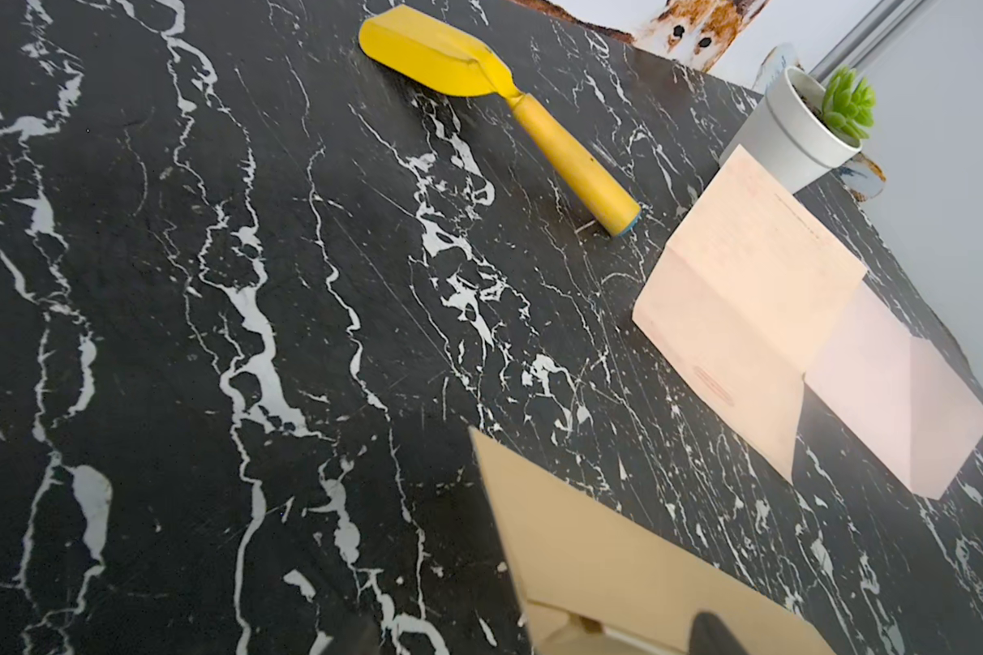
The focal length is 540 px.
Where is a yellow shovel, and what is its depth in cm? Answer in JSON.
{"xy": [404, 38], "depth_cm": 31.8}
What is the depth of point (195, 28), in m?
0.27
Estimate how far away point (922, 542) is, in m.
0.38
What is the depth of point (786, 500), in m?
0.32
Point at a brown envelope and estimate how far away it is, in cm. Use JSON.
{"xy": [756, 278], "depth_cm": 40.5}
